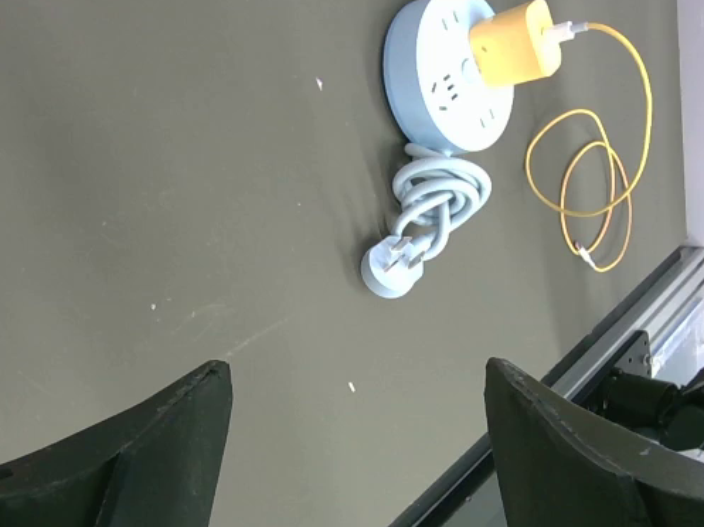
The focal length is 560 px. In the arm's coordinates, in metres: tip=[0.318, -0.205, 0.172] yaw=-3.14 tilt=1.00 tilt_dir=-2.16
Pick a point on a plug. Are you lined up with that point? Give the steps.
Plug: at (391, 265)
Where the gripper would land if it went straight down: (149, 319)
Error right in the image ≈ 0.144 m
Error up in the image ≈ 0.024 m
Image right, in the arm's axes = (cos(yaw), sin(yaw)) = (cos(-3.14), sin(-3.14)) = (-1.000, -0.002)
Image up, in the arm's axes = (-sin(yaw), cos(yaw)) = (0.002, -1.000)
Move = error right × image right + error up × image up = 0.144 × (-1.000, -0.002) + 0.024 × (0.002, -1.000) = (-0.144, -0.024) m
New position = tip + move = (0.318, -0.205) + (-0.144, -0.024) = (0.174, -0.229) m
Length of the move = √((-0.144)² + (-0.024)²) = 0.146 m
Lined up (within 0.02 m)? 0.146 ≥ 0.02, so no
